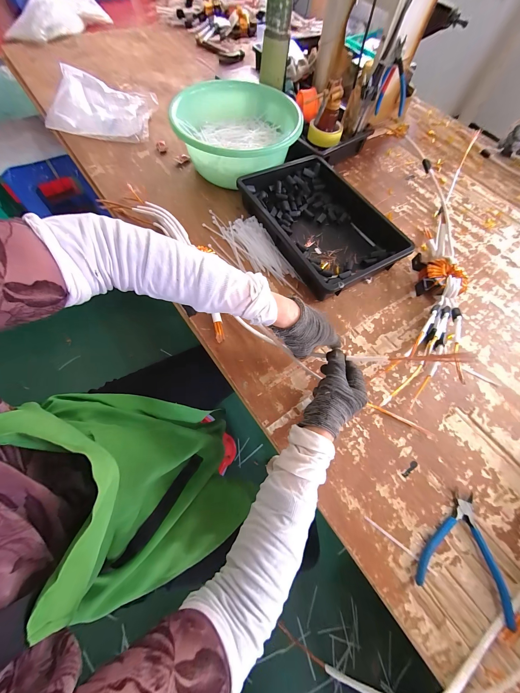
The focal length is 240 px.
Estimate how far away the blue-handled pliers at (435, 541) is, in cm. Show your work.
Edge pixels: (414, 573), (516, 623)
Actual size across the view ≈ 15.8 cm
Size in pixels = sqrt((516 - 414)^2 + (623 - 573)^2) = 114 px
Distance = focal length * actual size / size in pixels = 240 * 15.8 / 114 = 33.3 cm
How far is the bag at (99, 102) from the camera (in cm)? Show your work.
Edge pixels: (54, 96), (149, 123)
Actual size across the view ≈ 27.1 cm
Size in pixels = sqrt((149 - 54)^2 + (123 - 96)^2) = 99 px
Distance = focal length * actual size / size in pixels = 240 * 27.1 / 99 = 65.7 cm
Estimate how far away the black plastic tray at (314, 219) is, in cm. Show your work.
Edge pixels: (283, 164), (370, 277)
Actual size across the view ≈ 34.0 cm
Size in pixels = sqrt((370 - 283)^2 + (277 - 164)^2) = 143 px
Distance = focal length * actual size / size in pixels = 240 * 34.0 / 143 = 57.1 cm
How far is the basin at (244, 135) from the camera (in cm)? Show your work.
Edge pixels: (170, 123), (303, 123)
Actual size across the view ≈ 34.3 cm
Size in pixels = 303 - 170 = 133 px
Distance = focal length * actual size / size in pixels = 240 * 34.3 / 133 = 61.9 cm
